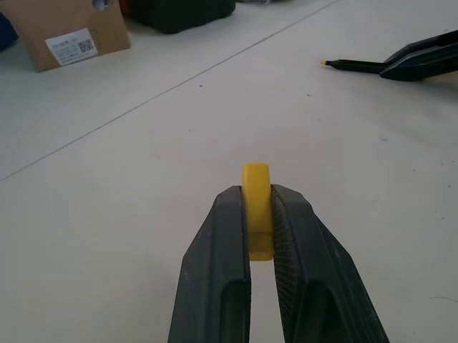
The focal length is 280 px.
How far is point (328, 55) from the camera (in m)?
0.33
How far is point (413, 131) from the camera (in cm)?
23.1
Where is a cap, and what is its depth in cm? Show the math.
Position in the image: (257, 195)
Opposite edges: (254, 163), (261, 260)
Size in the image = sqrt((261 - 254)**2 + (260 - 163)**2) = 97 px
Actual size ~ 3.1 cm
Distance = focal length * actual size / size in the image = 280 * 3.1 / 97 = 8.9 cm
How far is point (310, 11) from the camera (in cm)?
43.1
